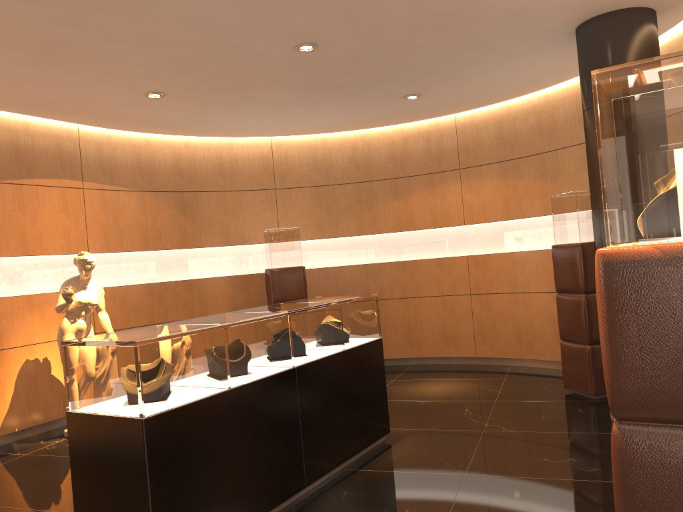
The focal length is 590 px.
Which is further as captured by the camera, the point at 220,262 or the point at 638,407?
the point at 220,262

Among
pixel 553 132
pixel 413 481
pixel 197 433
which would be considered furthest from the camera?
pixel 553 132

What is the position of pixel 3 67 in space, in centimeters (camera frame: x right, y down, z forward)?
(-272, -152, 476)

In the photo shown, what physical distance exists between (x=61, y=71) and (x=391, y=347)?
528cm

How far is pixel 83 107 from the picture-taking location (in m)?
6.05

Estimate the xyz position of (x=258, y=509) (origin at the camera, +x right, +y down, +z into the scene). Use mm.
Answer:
(-488, 1489, 3479)

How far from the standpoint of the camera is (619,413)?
1.64m

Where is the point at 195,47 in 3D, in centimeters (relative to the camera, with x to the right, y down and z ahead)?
(-116, -166, 470)

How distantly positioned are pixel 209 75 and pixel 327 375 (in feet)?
9.74

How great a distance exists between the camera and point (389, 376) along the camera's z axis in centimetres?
755

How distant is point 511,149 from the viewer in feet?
24.1

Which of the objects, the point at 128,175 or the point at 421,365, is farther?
the point at 421,365

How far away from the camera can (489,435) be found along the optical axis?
4838 millimetres

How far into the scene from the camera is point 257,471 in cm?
350

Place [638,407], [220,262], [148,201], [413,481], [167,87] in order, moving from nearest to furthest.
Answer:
1. [638,407]
2. [413,481]
3. [167,87]
4. [148,201]
5. [220,262]

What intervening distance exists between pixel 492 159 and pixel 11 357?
19.4 feet

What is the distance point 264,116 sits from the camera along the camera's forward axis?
7.02m

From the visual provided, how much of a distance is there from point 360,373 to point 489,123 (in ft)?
14.1

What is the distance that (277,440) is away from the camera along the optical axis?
3.68m

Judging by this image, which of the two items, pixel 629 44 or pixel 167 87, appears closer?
pixel 629 44

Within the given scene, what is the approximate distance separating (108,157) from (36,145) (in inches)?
34.8

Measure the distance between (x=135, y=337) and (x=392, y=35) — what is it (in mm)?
3171

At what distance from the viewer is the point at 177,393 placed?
9.95ft
